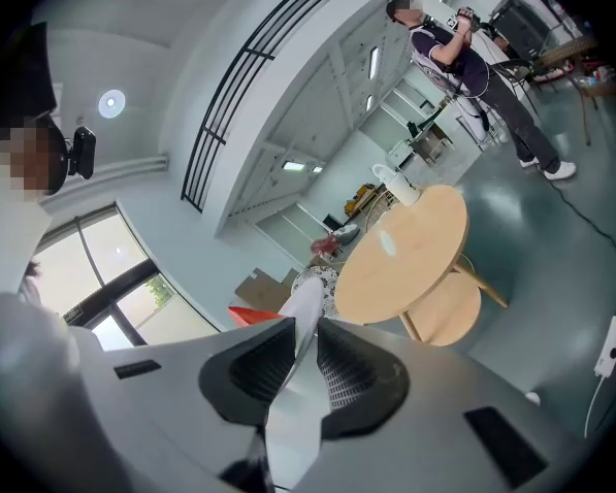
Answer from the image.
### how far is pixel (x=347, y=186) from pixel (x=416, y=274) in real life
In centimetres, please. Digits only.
638.5

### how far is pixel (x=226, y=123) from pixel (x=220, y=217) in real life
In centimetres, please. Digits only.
161.2

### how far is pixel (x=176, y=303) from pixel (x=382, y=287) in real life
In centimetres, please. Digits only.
288.9

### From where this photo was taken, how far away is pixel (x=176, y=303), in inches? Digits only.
77.6

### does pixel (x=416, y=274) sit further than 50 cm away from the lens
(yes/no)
no

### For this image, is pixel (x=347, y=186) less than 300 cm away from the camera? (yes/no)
no

